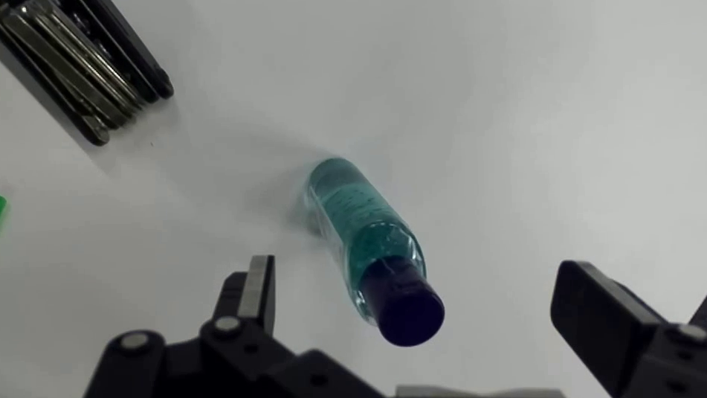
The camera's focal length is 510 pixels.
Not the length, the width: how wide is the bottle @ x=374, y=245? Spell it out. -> One inch
